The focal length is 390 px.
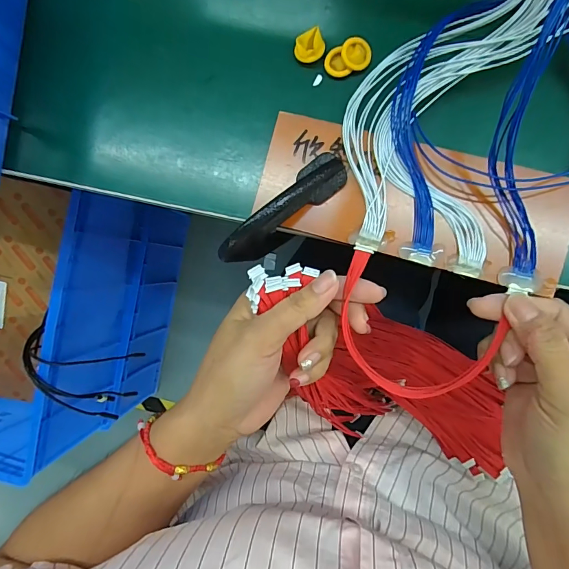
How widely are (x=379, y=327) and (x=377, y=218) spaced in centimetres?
16.5

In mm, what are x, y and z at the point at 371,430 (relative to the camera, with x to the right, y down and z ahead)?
(88, 148, 395)

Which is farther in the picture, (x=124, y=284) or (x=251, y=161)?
(x=124, y=284)

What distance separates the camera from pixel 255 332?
0.804 ft

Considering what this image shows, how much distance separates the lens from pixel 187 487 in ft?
0.954

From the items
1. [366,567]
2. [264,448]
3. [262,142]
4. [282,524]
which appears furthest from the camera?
[264,448]

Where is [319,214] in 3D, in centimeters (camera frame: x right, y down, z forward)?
(2.7, -5.3, 29.2)

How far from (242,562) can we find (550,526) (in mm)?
191

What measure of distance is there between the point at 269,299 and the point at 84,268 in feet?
1.771

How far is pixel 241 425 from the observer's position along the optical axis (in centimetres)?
26.7

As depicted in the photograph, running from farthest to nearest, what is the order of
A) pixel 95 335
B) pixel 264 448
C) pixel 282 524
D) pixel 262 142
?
pixel 95 335 > pixel 264 448 > pixel 262 142 > pixel 282 524

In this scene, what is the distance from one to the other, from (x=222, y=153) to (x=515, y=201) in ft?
0.627

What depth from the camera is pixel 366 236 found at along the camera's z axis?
0.251m

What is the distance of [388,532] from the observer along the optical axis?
29.2cm

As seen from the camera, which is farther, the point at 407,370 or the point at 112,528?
the point at 407,370

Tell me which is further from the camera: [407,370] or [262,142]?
[407,370]

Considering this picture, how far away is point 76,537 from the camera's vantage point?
0.293 m

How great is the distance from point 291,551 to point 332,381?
124 millimetres

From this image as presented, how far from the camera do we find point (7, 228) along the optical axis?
762 millimetres

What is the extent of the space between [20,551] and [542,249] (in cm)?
43.9

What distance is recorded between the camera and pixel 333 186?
253mm

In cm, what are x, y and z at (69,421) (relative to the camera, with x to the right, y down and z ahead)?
(-38.5, 24.6, 69.8)

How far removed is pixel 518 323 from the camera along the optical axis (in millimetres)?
229
